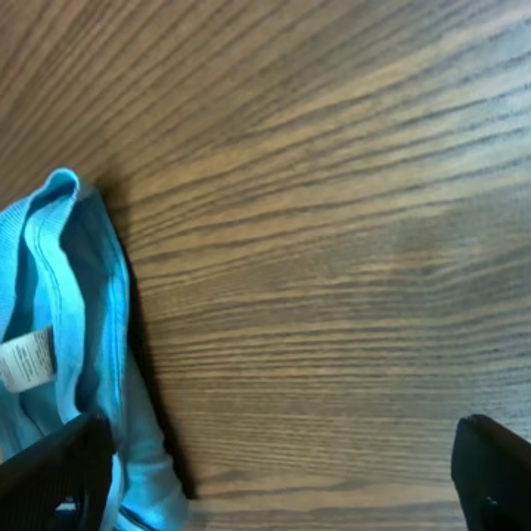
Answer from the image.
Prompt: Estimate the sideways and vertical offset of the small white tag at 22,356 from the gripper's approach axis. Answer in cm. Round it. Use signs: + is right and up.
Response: -14, -8

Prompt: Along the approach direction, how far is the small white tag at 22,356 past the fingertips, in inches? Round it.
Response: 5

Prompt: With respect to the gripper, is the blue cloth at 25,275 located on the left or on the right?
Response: left

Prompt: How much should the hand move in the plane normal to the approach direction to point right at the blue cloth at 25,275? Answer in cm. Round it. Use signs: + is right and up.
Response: -14, -4

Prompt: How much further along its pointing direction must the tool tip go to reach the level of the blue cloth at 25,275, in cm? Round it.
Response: 15

